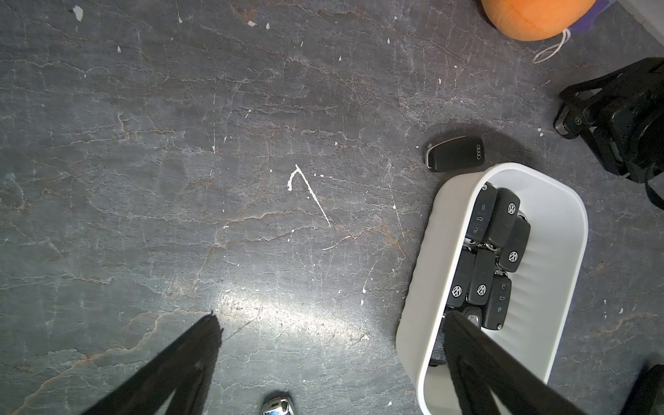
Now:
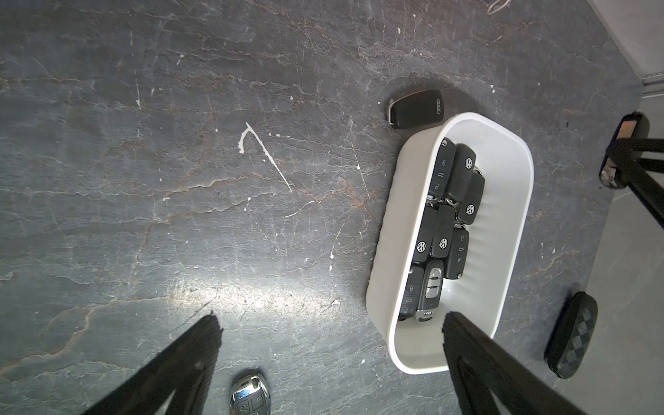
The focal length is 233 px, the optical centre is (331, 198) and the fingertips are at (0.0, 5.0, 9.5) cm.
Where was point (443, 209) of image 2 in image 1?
[482, 254]
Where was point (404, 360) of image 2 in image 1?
[433, 410]
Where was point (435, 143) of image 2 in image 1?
[474, 189]
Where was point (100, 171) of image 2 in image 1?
[180, 201]
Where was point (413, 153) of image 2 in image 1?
[451, 197]
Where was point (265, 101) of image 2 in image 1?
[313, 146]
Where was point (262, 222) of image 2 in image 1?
[302, 252]
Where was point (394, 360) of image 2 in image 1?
[422, 408]
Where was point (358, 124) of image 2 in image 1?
[396, 166]
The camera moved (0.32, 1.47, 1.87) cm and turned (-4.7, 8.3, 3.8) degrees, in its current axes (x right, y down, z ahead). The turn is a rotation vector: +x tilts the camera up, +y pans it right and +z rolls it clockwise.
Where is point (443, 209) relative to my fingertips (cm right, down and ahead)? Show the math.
In image 1: (482, 254)
Lens distortion: small, but non-square pixels can throw off triangulation
Estimated depth ≈ 28.4 cm
Right of the camera ≈ 13.8 cm
Down from the camera ≈ 1.2 cm
From the fingertips = (right, down, depth) - fingertips = (13.8, 1.2, 28.4) - (0.0, 5.0, 9.5) = (13.8, -3.8, 18.9) cm
Between the fingers? no
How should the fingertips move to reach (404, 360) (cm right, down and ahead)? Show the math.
In image 1: (433, 410)
Lens distortion: small
Without the rotation = (433, 410) rotated by (4.7, -8.3, -3.8) degrees = (401, 363)
Shift in x = 401 - 404 = -3 px, too small to triangulate
Estimated depth ≈ 23.0 cm
Right of the camera ≈ 7.3 cm
Down from the camera ≈ 15.0 cm
From the fingertips = (right, down, depth) - fingertips = (7.3, 15.0, 23.0) - (0.0, 5.0, 9.5) = (7.3, 10.0, 13.5) cm
Between the fingers? no
